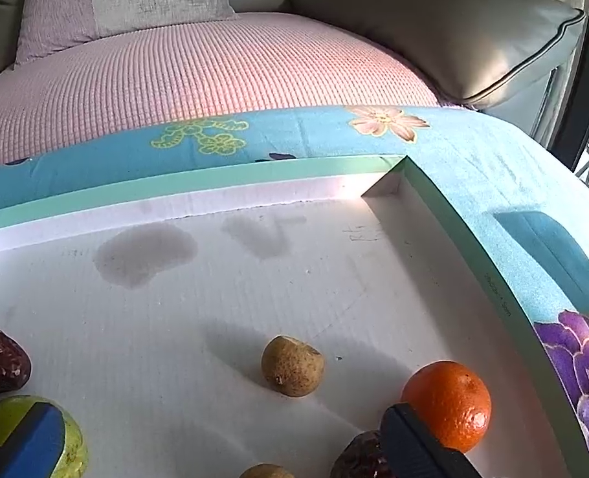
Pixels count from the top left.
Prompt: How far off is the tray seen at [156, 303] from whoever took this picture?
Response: about 0.191 meters

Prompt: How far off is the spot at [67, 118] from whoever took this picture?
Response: about 0.366 meters

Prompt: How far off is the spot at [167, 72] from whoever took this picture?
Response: about 0.424 meters

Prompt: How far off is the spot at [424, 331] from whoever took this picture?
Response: about 0.191 meters

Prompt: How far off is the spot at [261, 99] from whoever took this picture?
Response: about 0.403 meters

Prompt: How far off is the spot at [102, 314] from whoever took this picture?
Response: about 0.183 meters

